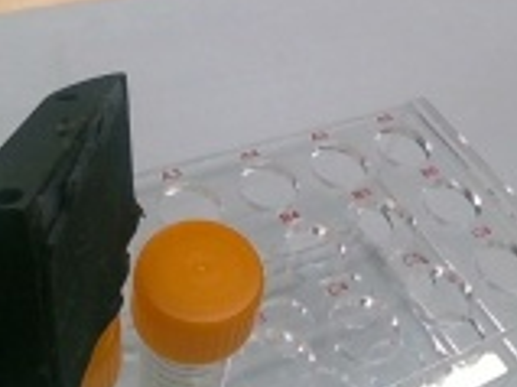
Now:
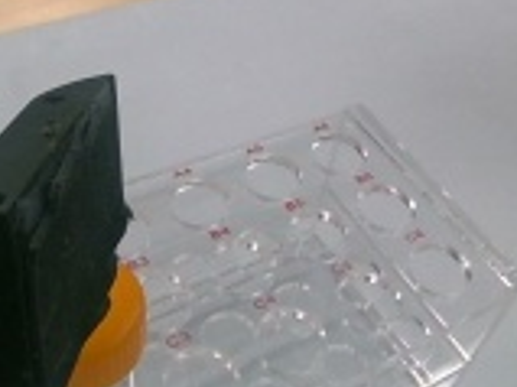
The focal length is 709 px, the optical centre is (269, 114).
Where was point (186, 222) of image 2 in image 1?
[255, 203]
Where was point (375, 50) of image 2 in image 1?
[414, 50]
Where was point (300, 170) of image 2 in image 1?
[366, 160]
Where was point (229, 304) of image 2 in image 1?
[300, 287]
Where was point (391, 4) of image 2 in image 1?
[429, 6]
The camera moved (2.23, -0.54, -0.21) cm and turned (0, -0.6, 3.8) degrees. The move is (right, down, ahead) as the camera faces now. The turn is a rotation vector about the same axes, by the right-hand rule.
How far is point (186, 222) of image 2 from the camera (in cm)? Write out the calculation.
Same point in image 1: (255, 203)
Lens distortion: small
Corrected for the turn = (255, 203) rotated by (0, 0.6, -3.8) degrees = (268, 203)
Shift in x = 268 − 186 = 82 px
Pixels from centre = 268 − 269 = -1 px
Depth = (focal length × move right − pixels from centre × move ahead) ÷ shift = (709 × 2.23 − (-1) × (-0.21)) ÷ 82 = (1581.07 − 0.21) ÷ 82 = 1580.86 ÷ 82 = 19.3 cm
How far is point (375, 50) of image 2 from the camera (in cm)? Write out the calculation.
Same point in image 1: (414, 50)
Lens distortion: small
Corrected for the turn = (414, 50) rotated by (0, 0.6, -3.8) degrees = (417, 40)
Shift in x = 417 − 375 = 42 px
Pixels from centre = 417 − 269 = 148 px
Depth = (focal length × move right − pixels from centre × move ahead) ÷ shift = (709 × 2.23 − 148 × (-0.21)) ÷ 42 = (1581.07 − (-31.08)) ÷ 42 = 1612.15 ÷ 42 = 38.4 cm
